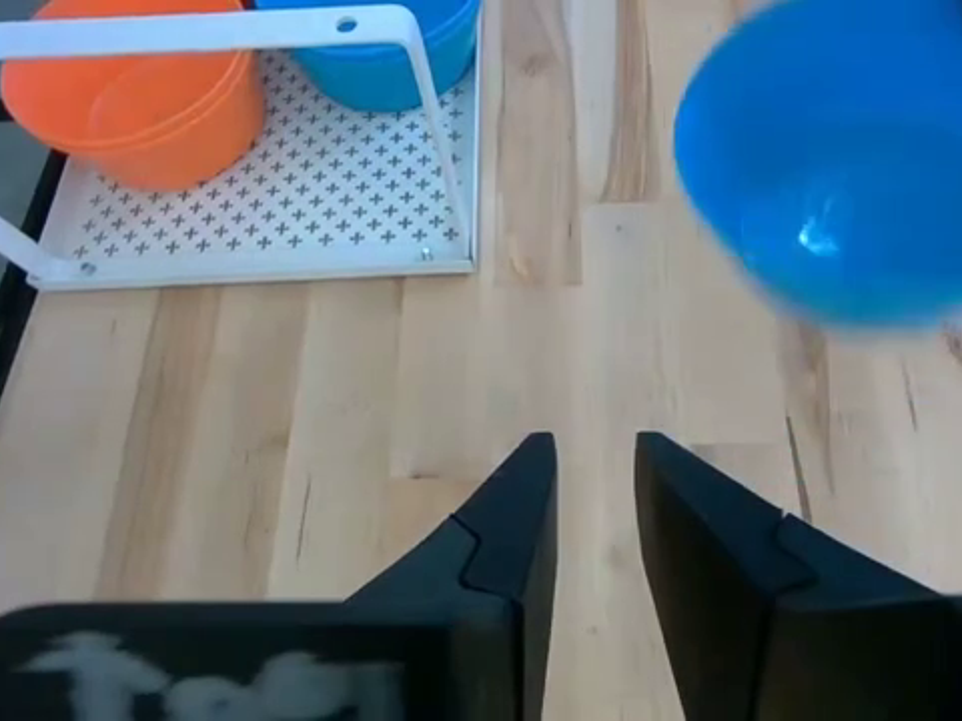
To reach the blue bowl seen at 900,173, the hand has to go right.
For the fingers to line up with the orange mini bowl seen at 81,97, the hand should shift 0.250 m left.
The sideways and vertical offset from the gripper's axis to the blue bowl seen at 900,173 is 0.105 m right and 0.038 m up.
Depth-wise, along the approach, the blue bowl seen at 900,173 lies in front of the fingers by 0.124 m.
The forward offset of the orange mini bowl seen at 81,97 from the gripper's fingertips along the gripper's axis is 0.261 m.
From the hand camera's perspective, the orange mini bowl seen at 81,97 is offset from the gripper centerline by 0.065 m up.
